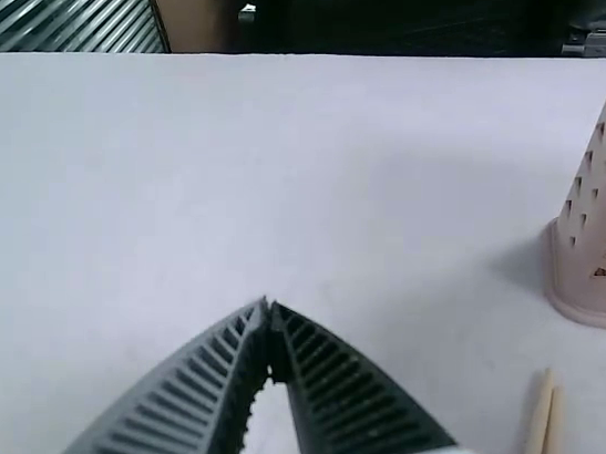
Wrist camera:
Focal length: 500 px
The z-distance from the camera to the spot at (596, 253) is 23.3 centimetres.
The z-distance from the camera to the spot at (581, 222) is 24.5 centimetres.
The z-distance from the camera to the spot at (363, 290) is 28.3 centimetres.
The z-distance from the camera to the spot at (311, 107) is 41.8 centimetres.
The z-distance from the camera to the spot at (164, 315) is 28.7 centimetres.
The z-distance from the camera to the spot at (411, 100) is 40.9 centimetres.
